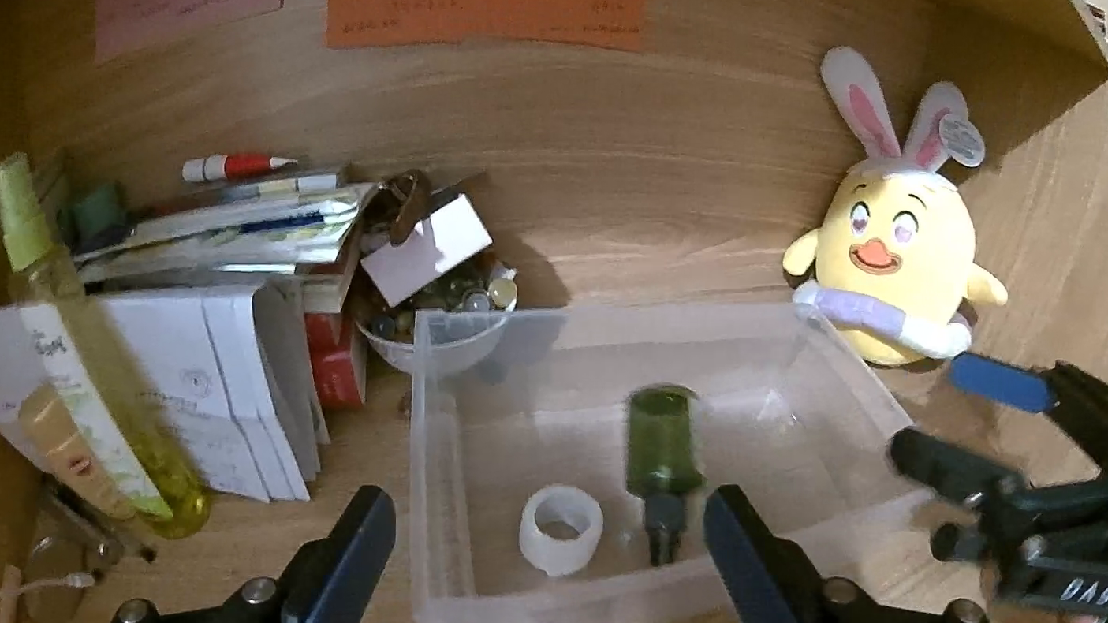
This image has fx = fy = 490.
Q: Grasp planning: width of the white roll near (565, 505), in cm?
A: 3.8cm
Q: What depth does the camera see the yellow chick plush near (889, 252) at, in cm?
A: 30.9cm
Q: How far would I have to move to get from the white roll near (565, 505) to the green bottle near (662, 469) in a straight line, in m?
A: 0.050m
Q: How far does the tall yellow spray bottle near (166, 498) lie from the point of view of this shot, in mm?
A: 195mm
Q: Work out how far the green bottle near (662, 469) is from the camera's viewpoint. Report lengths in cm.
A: 23.1cm
